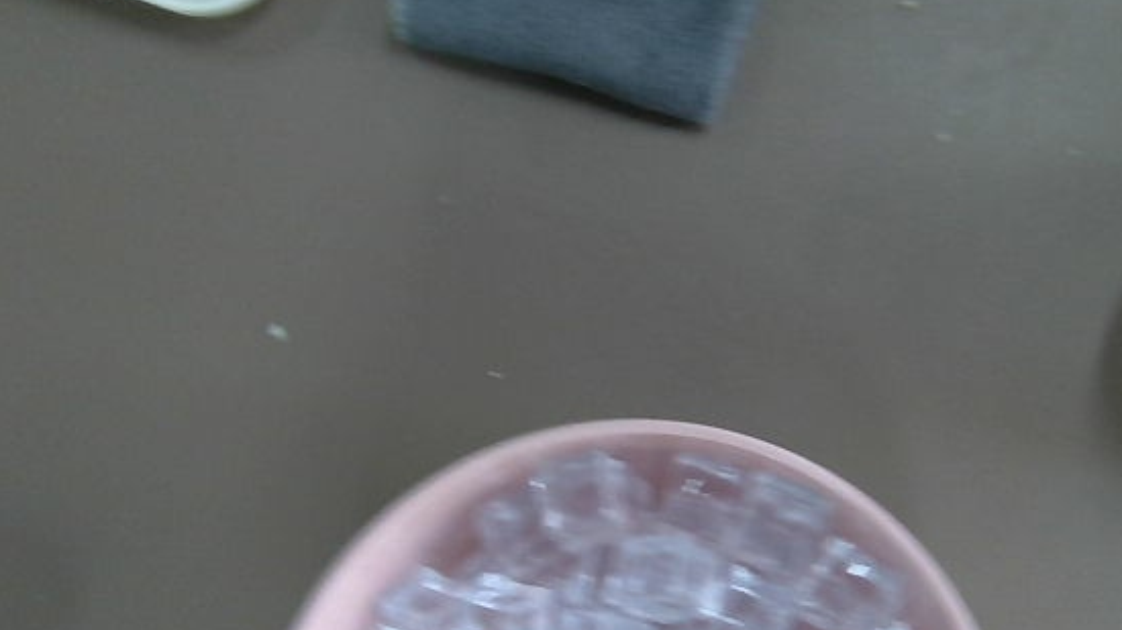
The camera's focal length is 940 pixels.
### How wide is the ice at x=661, y=575 from the gripper's point of view?
Options: 0.030 m | 0.010 m | 0.053 m | 0.017 m
0.030 m

### In this picture, how far from the camera is the ice at x=661, y=575?
Options: 0.176 m | 0.271 m
0.271 m

